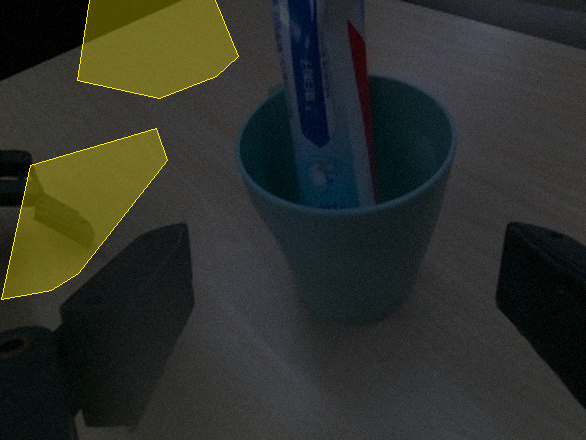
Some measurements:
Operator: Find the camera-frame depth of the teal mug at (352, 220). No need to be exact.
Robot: Approx. 131mm.
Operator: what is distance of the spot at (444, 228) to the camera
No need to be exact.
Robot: Approx. 240mm.
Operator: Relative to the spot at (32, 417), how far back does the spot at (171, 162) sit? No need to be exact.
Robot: Approx. 273mm.
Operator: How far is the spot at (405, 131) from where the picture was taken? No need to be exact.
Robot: Approx. 183mm.
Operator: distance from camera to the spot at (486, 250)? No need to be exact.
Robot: Approx. 225mm.
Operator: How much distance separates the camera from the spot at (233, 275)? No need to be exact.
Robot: Approx. 242mm.
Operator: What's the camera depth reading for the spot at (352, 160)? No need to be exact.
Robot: Approx. 159mm.
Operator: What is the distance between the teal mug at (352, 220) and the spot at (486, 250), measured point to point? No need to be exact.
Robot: Approx. 133mm.
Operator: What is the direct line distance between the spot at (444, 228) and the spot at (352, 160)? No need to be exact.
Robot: Approx. 110mm.
